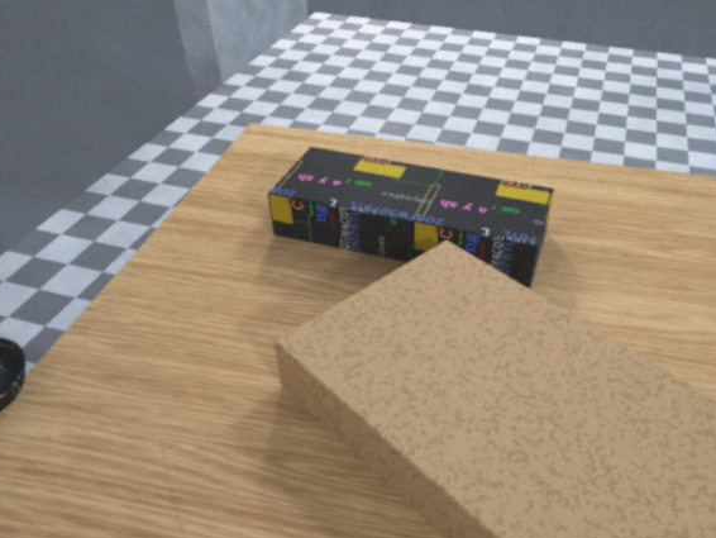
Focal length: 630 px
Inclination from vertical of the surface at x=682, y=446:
90°
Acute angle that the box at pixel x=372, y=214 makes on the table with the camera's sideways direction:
21°
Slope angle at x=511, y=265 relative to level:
90°
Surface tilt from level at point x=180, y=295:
0°
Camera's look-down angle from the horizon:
39°
